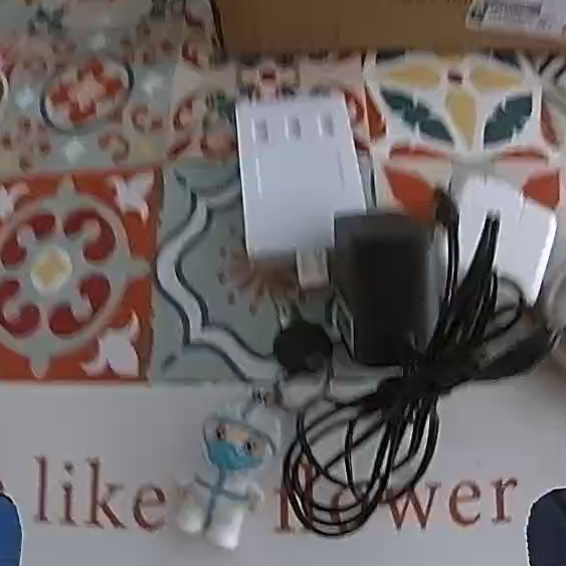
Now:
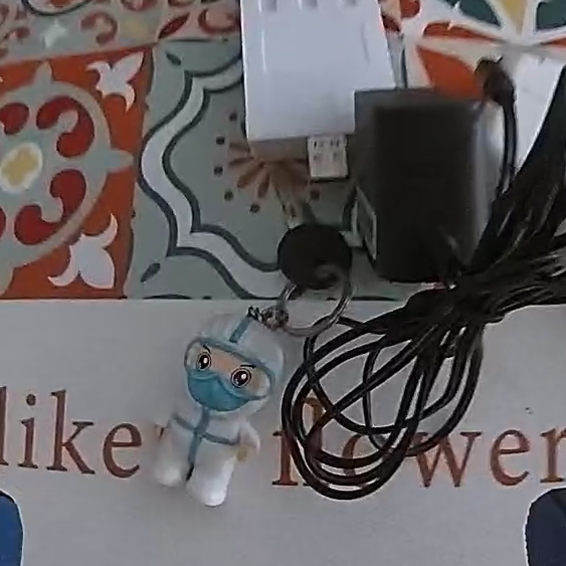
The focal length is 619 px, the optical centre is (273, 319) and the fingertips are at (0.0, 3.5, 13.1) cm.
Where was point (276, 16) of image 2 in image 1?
[268, 146]
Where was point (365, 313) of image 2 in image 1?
[344, 392]
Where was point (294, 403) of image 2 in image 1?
[291, 465]
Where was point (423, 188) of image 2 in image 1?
[388, 298]
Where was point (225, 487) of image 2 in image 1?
[237, 533]
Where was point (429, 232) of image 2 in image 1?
[393, 329]
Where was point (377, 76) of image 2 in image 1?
[351, 199]
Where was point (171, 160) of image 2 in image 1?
[182, 267]
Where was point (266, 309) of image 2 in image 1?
[265, 390]
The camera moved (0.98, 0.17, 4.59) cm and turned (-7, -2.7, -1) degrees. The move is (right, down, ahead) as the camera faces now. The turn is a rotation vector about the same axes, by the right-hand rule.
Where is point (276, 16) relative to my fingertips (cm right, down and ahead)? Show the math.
In image 1: (268, 146)
Lens distortion: too large to triangulate
Estimated depth ≈ 19.7 cm
Right of the camera ≈ 0.1 cm
Down from the camera ≈ -10.5 cm
From the fingertips = (right, down, depth) - fingertips = (0.1, -10.5, 19.7) - (0.0, 3.5, 13.1) = (0.1, -14.0, 6.6) cm
Between the fingers? no
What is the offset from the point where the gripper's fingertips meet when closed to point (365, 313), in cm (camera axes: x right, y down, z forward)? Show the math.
In image 1: (344, 392)
Lens distortion: small
With the camera's turn undone = (344, 392) rotated by (7, 2.7, 1) degrees = (373, 318)
Parallax in x = 373 - 365 = 8 px, too small to triangulate
Estimated depth ≈ 18.7 cm
Right of the camera = (x - centre x) × depth / focal length = (365 - 273) × 18.7 / 619 = 2.8 cm
Down from the camera = (y - centre y) × depth / focal length = (313 - 319) × 18.7 / 619 = -0.2 cm
From the fingertips = (right, down, depth) - fingertips = (2.8, -0.2, 18.7) - (0.0, 3.5, 13.1) = (2.8, -3.7, 5.6) cm
Between the fingers? no
